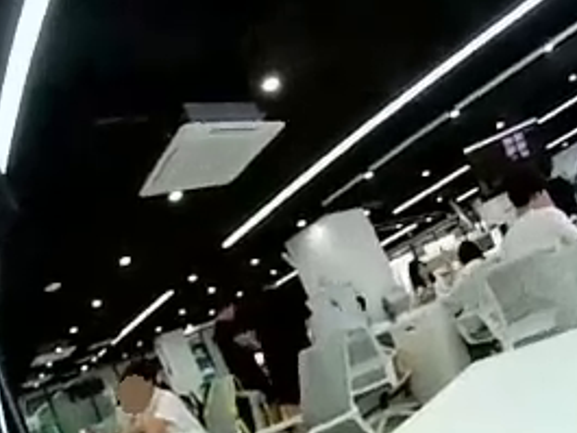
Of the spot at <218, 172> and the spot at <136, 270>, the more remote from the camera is the spot at <136, 270>.
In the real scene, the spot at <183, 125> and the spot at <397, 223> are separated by 3.16 m, point to point.
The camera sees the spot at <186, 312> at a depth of 5.14 m.
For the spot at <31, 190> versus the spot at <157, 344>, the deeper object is the spot at <157, 344>.
